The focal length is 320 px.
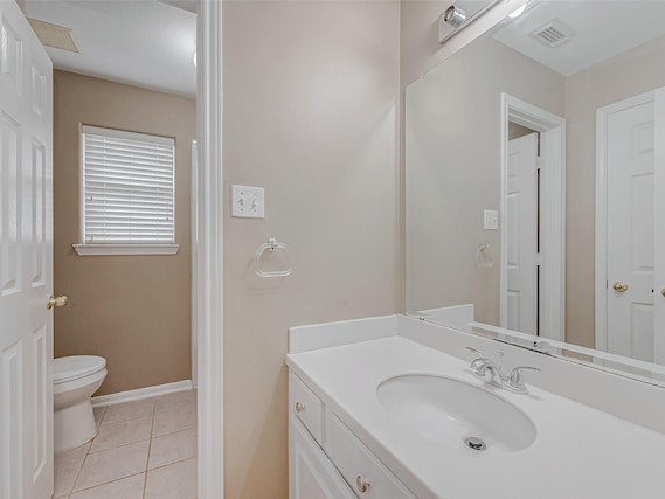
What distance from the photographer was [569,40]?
0.90m

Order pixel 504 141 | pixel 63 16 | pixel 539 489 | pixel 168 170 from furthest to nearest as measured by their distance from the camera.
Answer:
pixel 168 170
pixel 63 16
pixel 504 141
pixel 539 489

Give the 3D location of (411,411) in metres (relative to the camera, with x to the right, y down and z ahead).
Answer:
(0.25, 0.51, 1.01)

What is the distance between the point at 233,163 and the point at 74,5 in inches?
59.7

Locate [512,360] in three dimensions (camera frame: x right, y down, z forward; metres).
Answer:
(0.55, 0.34, 0.99)

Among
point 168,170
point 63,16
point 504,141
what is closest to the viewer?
point 504,141

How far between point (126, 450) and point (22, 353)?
3.36 ft

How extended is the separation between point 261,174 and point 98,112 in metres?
1.97

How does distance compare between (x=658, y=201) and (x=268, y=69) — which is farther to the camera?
(x=268, y=69)

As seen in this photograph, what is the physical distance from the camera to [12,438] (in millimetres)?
1119

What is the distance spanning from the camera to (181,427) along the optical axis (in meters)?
2.10

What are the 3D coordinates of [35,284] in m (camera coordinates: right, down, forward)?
(-1.18, 0.14, 1.31)

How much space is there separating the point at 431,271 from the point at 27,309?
5.13ft

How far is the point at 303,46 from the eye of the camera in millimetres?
1265

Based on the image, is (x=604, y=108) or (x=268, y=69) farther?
(x=268, y=69)

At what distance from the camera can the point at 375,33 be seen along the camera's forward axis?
1.43 metres

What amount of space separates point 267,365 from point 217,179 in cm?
69

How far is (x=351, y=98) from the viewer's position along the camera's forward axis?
1363 mm

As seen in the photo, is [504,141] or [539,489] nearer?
[539,489]

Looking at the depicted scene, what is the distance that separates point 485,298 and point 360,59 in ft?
3.61

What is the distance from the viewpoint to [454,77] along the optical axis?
1.24 metres

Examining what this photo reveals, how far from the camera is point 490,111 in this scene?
111cm

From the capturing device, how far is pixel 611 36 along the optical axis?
2.68 ft
